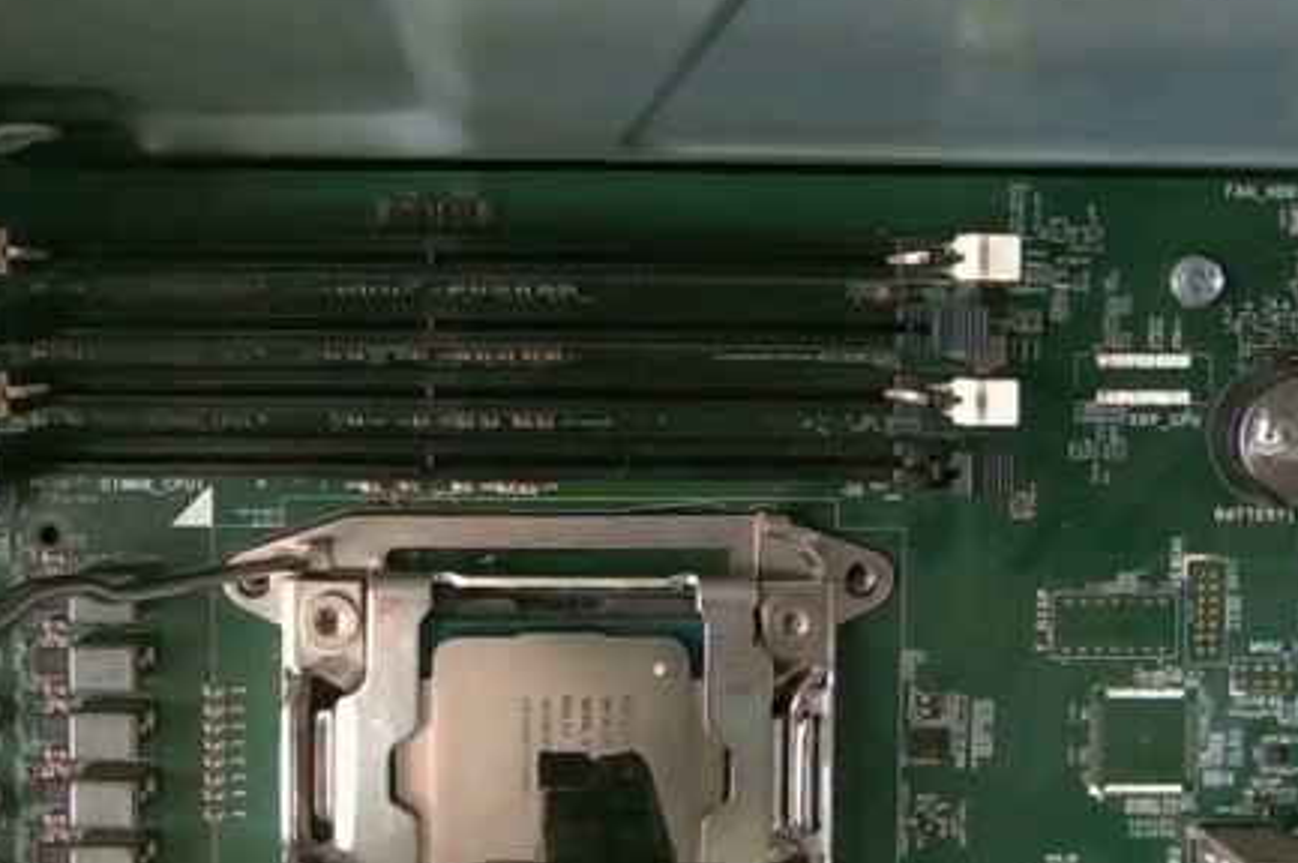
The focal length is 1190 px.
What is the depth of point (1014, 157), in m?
0.177
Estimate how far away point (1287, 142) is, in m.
0.166
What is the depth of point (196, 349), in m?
0.181
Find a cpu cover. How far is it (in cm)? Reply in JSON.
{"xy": [343, 735], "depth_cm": 17.7}
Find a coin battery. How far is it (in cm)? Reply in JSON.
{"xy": [1290, 435], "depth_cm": 17.9}
